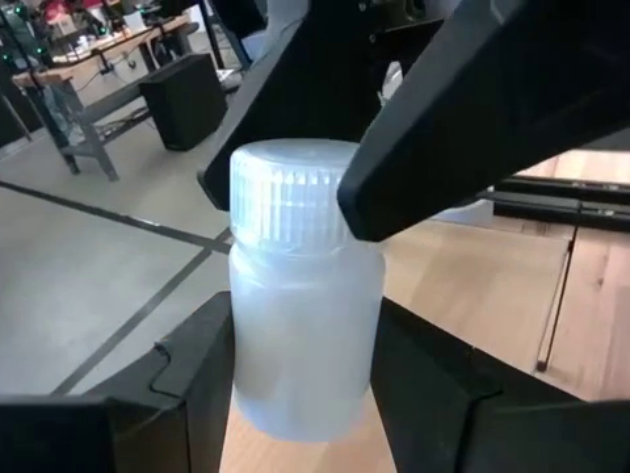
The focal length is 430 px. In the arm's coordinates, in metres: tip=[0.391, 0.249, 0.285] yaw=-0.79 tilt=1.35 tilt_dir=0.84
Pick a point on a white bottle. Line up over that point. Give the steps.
White bottle: pixel (303, 302)
Where the gripper would land: (307, 314)
Error right in the picture ≈ 0.002 m
Error up in the picture ≈ -0.019 m (measured parallel to the ground, though from here the point appears above the landing spot)
Picture right, in the arm's axes = (cos(yaw), sin(yaw)) = (cos(-0.79), sin(-0.79)) = (0.704, -0.710)
Picture up, in the arm's axes = (-sin(yaw), cos(yaw)) = (0.710, 0.704)
Move = error right * picture right + error up * picture up = 0.002 * (0.704, -0.710) + (-0.019) * (0.710, 0.704) = (-0.012, -0.015) m
Target = tip + move = (0.391, 0.249) + (-0.012, -0.015) = (0.379, 0.234) m
Length of the move = sqrt((-0.012)^2 + (-0.015)^2) = 0.019 m
Lined up already (within 0.02 m)? 0.019 < 0.02, so yes
